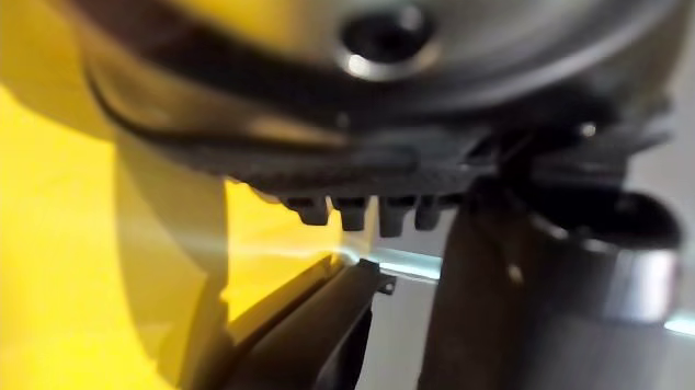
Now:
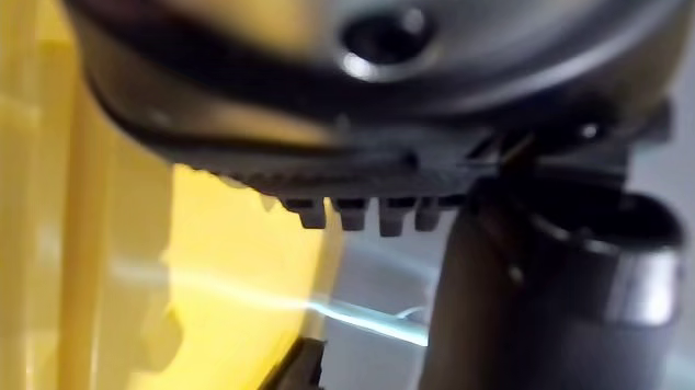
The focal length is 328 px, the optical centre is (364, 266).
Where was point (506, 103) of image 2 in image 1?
on the gripper
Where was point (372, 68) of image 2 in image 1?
moved
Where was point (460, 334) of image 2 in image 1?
on the gripper
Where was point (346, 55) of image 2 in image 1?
moved
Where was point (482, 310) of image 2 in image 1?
on the gripper
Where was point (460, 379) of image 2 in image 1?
on the gripper
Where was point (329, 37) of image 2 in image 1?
moved
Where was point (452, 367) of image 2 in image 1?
on the gripper
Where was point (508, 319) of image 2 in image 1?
on the gripper
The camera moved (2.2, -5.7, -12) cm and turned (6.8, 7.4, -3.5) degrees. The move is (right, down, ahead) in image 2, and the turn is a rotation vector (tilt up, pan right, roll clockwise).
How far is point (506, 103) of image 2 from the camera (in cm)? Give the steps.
In image 1: it moves with the camera, so can't triangulate
Depth by eye ≈ 4.6 cm
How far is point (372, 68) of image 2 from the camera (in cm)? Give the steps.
In image 1: it moved, so can't triangulate
Depth by eye ≈ 4.5 cm
